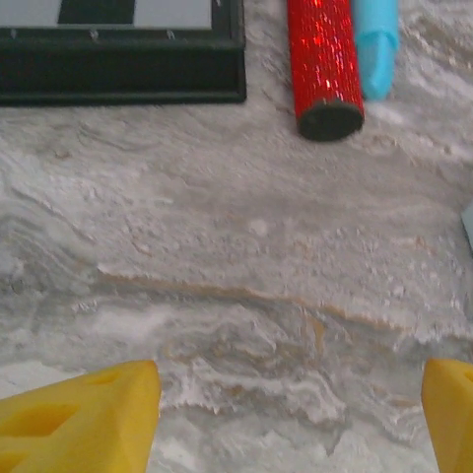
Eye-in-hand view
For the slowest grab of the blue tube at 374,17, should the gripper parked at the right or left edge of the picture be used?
left
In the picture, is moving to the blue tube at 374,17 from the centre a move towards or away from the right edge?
towards
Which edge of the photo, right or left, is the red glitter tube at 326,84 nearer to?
right
